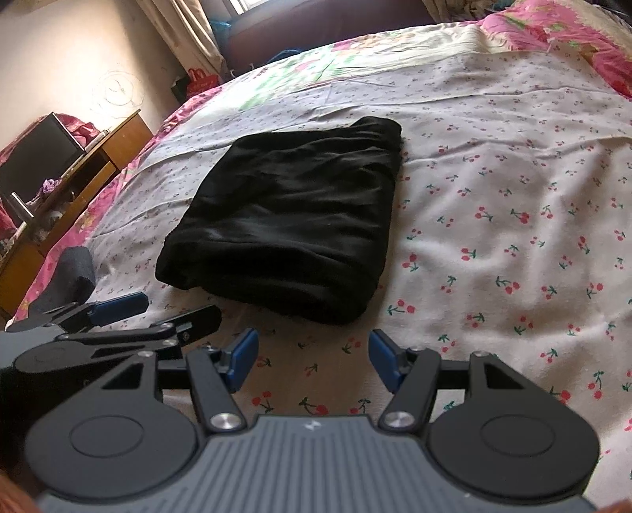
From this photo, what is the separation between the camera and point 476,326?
160 millimetres

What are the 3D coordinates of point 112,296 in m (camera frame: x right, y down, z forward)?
(-0.292, 0.044, 0.362)

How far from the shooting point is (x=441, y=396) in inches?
5.59

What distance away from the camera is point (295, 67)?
85.7cm

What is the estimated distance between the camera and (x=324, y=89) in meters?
0.548

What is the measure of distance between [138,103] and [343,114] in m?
2.283

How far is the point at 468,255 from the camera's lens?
193mm

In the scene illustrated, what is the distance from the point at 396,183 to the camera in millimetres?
277

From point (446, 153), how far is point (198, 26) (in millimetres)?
2504

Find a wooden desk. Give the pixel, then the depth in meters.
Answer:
(79,173), 1.181 meters

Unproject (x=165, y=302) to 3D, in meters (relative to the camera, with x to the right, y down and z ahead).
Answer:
(-0.157, 0.039, 0.289)

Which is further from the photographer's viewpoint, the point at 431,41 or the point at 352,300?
the point at 431,41

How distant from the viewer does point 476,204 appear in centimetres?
21.3

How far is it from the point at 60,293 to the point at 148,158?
0.439 m

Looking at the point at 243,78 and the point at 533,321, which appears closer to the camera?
the point at 533,321

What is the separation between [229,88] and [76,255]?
3.181 feet

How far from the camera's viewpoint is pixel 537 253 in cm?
17.0
